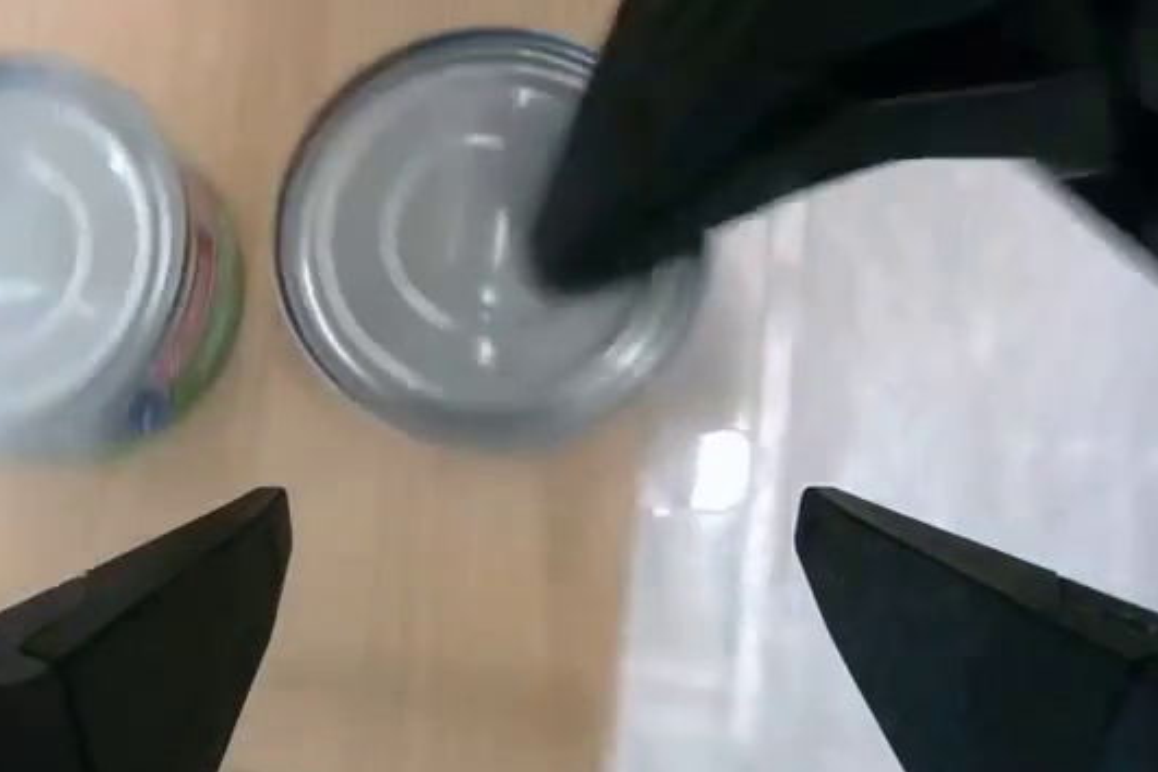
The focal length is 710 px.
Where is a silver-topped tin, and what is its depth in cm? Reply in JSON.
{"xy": [485, 363], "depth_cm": 12.2}
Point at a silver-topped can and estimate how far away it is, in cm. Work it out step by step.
Position in the image: (14, 291)
Endpoints: (13, 59), (13, 456)
Span in pixels = 456 - 59 = 397 px
Physical span ~ 7.8 cm
Depth = focal length * physical span / span in pixels = 710 * 7.8 / 397 = 13.9 cm
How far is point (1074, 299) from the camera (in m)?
0.302
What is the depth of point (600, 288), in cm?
12.4
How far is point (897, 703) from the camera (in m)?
0.086
